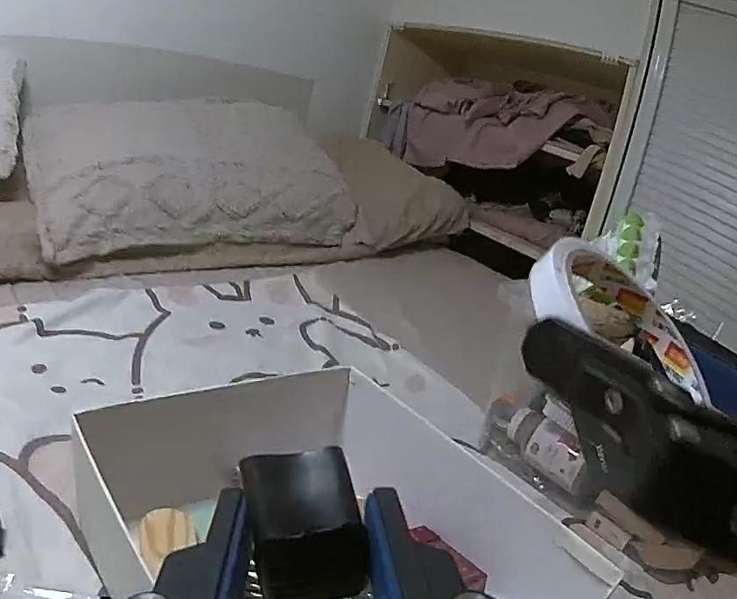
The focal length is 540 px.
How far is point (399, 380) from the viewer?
28.52 inches

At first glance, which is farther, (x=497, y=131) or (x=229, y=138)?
(x=497, y=131)

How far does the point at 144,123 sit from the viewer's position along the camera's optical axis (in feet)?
3.21

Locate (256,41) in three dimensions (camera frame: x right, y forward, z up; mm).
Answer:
(-276, 1291, 692)

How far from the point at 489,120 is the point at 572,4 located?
39.3 cm

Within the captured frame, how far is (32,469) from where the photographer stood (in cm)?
38.8

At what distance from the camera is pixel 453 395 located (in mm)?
719

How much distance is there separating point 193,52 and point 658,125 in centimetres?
109.4

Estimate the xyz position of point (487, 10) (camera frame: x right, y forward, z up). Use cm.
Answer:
(33.6, 127.6, 77.9)

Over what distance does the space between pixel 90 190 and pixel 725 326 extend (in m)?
1.25

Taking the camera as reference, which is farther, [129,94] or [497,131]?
[497,131]

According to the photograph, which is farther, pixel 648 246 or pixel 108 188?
pixel 108 188

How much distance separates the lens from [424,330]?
892 mm

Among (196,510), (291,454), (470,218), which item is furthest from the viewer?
(470,218)

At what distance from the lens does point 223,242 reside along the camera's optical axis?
965mm

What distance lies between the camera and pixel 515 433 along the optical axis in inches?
23.93

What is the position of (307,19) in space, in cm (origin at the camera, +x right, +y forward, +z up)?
(-14.6, 135.5, 78.8)

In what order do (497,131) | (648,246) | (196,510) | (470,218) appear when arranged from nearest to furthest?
(196,510)
(648,246)
(497,131)
(470,218)

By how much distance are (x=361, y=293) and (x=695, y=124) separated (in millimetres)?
812

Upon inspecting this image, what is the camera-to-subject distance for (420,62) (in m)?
1.64

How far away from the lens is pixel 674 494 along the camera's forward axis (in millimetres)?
87

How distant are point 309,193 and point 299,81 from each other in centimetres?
52.9

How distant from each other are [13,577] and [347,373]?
0.34 meters
